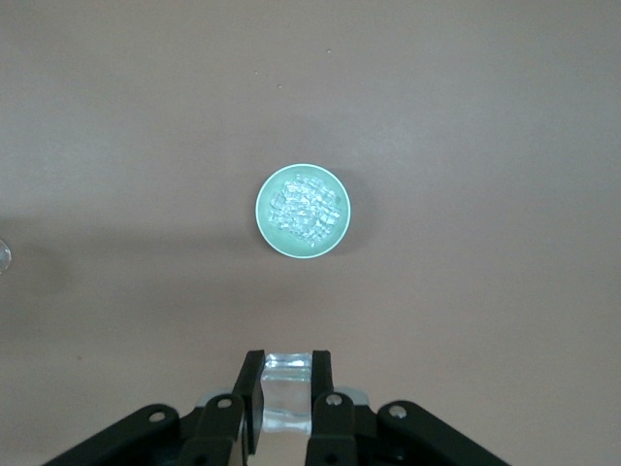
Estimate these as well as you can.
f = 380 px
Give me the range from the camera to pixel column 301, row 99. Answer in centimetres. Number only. 56.0
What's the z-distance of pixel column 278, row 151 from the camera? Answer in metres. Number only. 0.573
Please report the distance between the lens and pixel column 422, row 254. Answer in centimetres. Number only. 59.0
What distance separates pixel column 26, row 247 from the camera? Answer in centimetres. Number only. 61.1
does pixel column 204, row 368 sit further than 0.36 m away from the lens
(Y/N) Y
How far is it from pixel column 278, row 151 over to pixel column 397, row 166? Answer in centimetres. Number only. 18.1
